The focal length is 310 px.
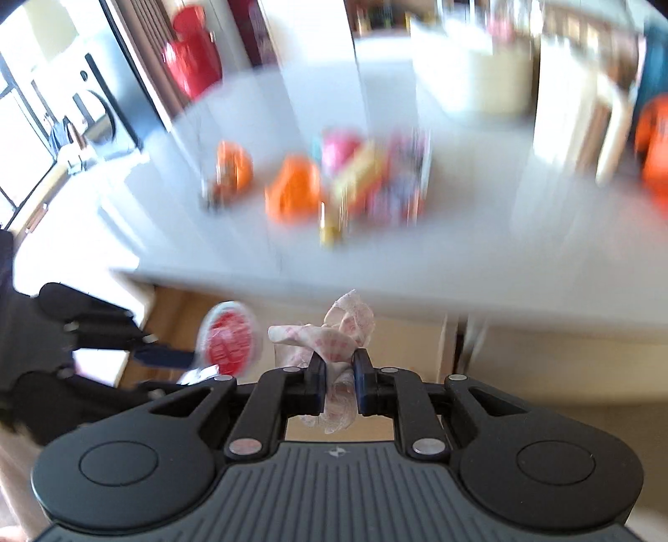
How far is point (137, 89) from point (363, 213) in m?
1.969

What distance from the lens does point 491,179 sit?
0.259 m

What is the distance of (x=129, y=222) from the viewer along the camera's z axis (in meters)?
0.361

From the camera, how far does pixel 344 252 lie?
0.802 feet

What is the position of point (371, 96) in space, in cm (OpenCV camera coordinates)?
(5.0, -28.8, 41.0)

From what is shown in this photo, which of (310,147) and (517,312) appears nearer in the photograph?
(517,312)

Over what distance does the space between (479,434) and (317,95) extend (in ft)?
1.730

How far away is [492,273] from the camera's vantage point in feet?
0.684

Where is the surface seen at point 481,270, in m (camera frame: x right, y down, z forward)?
(0.104, -0.011, 0.212)

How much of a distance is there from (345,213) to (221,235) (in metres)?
0.128

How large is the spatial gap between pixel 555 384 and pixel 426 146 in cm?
33.6

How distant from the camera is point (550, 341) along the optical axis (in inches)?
9.26

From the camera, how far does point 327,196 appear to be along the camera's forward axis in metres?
0.269

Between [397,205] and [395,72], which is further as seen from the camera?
[395,72]

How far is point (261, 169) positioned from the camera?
0.349 meters

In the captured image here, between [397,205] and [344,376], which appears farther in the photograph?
[397,205]

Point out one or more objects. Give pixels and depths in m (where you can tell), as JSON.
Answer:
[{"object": "yellow-and-red packet", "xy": [355, 184], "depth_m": 0.244}, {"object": "orange packet", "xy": [238, 165], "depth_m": 0.307}, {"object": "purple-patterned packet", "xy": [401, 184], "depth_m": 0.242}, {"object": "pale box", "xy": [472, 79]}, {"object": "white table", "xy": [459, 267], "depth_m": 0.216}, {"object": "white tabletop", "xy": [480, 250], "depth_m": 0.220}]

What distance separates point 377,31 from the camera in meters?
1.218
